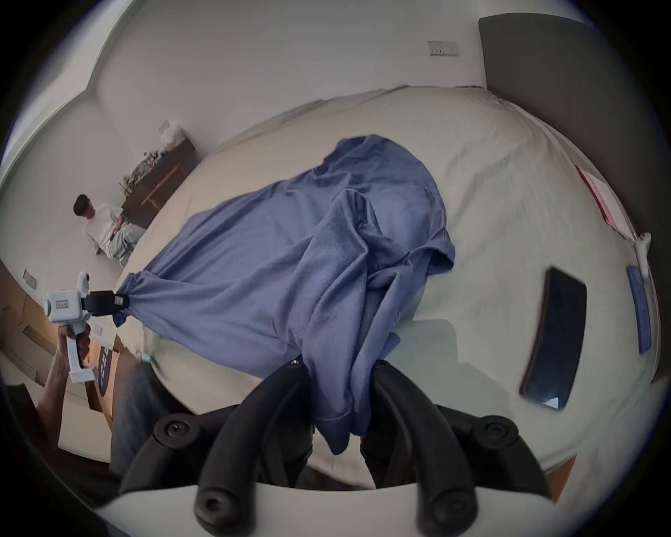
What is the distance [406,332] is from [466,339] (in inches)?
2.45

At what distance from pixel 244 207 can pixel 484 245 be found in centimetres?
43.1

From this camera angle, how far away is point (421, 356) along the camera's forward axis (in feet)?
0.544

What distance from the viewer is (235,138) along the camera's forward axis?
112.7cm

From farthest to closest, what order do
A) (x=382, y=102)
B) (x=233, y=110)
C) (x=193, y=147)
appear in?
(x=193, y=147) → (x=233, y=110) → (x=382, y=102)

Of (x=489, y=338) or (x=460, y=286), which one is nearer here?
(x=489, y=338)

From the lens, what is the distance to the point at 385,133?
0.427m

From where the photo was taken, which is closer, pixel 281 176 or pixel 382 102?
pixel 281 176

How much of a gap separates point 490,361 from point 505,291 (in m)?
0.080

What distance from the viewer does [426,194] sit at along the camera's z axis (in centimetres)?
27.0

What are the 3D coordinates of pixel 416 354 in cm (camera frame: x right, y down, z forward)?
(7.7, 8.1, 16.8)

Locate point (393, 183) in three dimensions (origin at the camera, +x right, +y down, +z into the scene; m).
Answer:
(0.095, -0.142, 0.299)

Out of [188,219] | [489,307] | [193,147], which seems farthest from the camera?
[193,147]

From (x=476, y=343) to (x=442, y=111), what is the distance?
70.5cm

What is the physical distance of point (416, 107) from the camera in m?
0.512

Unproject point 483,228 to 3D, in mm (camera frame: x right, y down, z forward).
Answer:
(196, -54, 212)

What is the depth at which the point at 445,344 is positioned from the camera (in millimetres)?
164

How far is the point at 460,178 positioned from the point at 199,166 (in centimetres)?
152.9

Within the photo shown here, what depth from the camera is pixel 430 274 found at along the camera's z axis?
20.8 centimetres

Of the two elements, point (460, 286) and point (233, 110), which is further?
point (233, 110)

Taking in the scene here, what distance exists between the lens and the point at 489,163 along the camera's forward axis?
0.271m

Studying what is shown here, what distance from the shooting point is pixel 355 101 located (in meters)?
0.744

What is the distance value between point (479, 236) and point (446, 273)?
0.076 m
